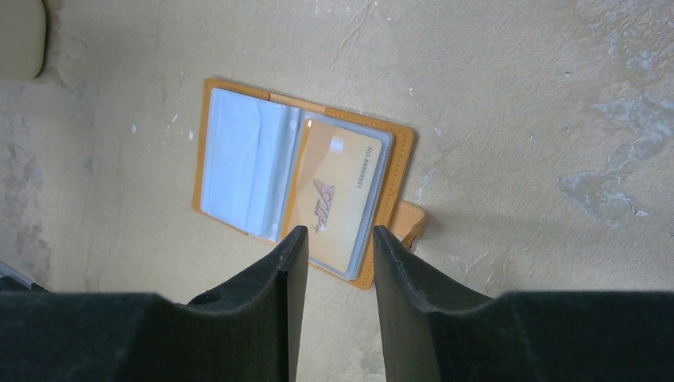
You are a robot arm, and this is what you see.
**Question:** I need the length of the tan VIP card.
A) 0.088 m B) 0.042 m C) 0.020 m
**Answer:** A) 0.088 m

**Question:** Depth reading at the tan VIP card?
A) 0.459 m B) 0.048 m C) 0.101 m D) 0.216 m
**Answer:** D) 0.216 m

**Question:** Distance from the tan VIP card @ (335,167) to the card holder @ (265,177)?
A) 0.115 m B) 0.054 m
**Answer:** B) 0.054 m

